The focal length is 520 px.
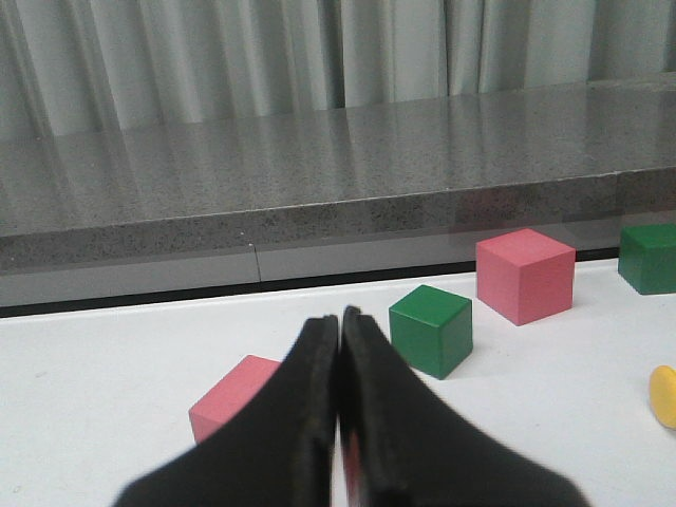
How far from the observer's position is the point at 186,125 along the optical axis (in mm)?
1141

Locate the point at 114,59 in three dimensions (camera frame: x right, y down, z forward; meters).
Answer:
(-0.469, -0.356, 1.092)

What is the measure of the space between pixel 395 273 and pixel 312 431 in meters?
0.520

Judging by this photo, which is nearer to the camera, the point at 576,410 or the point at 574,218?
the point at 576,410

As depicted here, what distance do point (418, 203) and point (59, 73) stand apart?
93.6 cm

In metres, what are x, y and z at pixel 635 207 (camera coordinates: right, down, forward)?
(0.303, -0.023, 0.534)

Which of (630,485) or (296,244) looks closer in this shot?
(630,485)

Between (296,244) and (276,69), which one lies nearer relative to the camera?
(296,244)

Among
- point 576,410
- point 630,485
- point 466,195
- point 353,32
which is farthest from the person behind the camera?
point 353,32

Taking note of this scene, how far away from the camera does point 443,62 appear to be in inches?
43.47

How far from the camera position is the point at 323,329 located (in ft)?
0.375

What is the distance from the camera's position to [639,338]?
430mm

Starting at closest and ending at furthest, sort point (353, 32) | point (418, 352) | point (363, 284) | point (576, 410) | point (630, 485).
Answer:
point (630, 485)
point (576, 410)
point (418, 352)
point (363, 284)
point (353, 32)

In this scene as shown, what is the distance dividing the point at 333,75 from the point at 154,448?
0.908m

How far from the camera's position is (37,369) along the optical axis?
48.0 centimetres

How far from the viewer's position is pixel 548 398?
37.8 centimetres

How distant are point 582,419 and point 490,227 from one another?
0.750ft

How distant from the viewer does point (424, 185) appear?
21.63 inches

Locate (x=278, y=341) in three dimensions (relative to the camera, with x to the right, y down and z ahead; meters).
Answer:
(-0.056, 0.103, 0.481)

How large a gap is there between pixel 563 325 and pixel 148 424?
353mm

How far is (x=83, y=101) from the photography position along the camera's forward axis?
1.148 m

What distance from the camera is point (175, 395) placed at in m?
0.426

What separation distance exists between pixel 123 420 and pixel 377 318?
0.768 ft
